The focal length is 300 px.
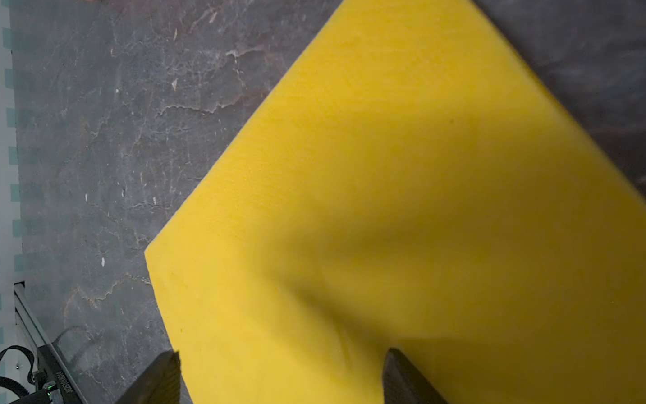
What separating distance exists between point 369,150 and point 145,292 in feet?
0.593

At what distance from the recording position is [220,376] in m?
0.149

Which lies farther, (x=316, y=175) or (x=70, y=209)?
(x=70, y=209)

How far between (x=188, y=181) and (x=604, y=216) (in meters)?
0.158

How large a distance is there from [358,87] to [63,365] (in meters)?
0.447

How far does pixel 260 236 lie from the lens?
0.127 metres

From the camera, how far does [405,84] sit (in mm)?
92

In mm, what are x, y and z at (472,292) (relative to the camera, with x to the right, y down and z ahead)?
(39, 22, 87)

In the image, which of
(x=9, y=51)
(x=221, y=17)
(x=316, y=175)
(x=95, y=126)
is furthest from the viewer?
(x=9, y=51)

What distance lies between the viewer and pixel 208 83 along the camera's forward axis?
142 millimetres

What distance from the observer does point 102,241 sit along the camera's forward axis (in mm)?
231

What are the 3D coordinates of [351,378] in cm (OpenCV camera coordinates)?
(0.9, 5.8, 10.8)

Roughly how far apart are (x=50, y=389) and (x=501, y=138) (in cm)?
46.4

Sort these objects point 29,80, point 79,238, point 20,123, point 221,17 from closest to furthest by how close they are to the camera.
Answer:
point 221,17 → point 79,238 → point 29,80 → point 20,123

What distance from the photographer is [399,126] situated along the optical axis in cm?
9.4

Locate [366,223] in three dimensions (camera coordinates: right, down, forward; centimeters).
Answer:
(1.3, 0.7, 10.1)

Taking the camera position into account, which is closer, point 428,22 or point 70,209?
point 428,22

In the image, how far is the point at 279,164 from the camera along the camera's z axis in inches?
4.68

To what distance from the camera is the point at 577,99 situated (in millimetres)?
75

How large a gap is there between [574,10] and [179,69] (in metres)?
0.158

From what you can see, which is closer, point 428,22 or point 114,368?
point 428,22

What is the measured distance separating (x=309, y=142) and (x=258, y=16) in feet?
0.186

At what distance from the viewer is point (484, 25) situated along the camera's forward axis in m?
0.081
